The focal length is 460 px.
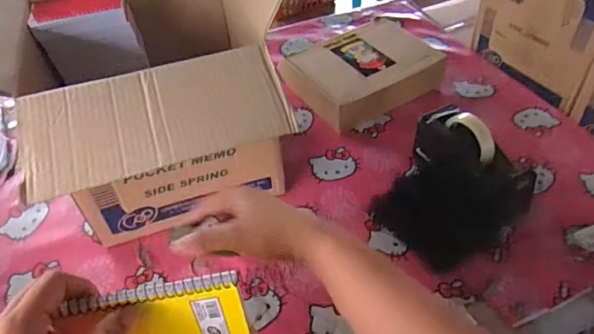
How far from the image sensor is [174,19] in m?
0.80

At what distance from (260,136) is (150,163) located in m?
0.12

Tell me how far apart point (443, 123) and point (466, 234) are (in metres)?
0.18

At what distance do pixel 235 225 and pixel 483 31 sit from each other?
80.2 centimetres

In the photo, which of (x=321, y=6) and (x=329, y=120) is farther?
(x=321, y=6)

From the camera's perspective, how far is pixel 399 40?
3.081 ft

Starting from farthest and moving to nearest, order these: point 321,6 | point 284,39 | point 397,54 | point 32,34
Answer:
1. point 321,6
2. point 284,39
3. point 397,54
4. point 32,34

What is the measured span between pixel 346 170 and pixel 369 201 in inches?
3.31

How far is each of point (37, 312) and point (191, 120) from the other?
27.1 centimetres

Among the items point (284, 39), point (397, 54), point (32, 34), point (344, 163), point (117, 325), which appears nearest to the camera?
point (117, 325)

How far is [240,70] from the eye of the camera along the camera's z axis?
0.54 m

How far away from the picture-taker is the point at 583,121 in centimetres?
83.4

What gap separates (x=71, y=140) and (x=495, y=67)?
0.84 m

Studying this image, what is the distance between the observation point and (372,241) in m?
0.69

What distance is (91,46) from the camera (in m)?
0.69

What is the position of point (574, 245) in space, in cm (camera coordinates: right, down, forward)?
(40.8, 11.6, 67.2)

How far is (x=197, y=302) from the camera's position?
1.065 feet

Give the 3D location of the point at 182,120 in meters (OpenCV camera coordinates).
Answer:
(-0.127, -0.051, 0.507)

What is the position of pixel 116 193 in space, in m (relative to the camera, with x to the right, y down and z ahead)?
(-0.262, 0.039, 0.662)

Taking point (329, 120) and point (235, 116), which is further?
point (329, 120)

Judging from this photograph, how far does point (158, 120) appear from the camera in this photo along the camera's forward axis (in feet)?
1.66

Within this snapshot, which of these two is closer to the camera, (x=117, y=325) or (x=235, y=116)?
(x=117, y=325)

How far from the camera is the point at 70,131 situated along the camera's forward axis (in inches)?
19.83
